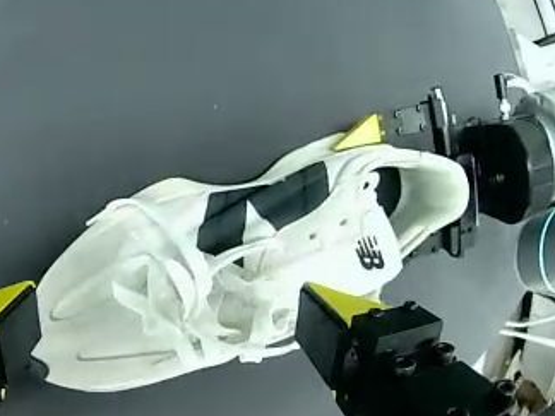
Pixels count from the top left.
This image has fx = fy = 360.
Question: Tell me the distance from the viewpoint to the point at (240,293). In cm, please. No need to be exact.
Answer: 17

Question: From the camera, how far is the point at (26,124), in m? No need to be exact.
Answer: 0.18

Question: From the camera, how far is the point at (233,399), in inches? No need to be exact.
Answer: 11

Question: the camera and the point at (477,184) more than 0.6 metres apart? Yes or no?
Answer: No

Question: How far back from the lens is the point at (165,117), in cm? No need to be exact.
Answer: 23

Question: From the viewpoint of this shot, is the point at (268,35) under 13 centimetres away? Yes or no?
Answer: No

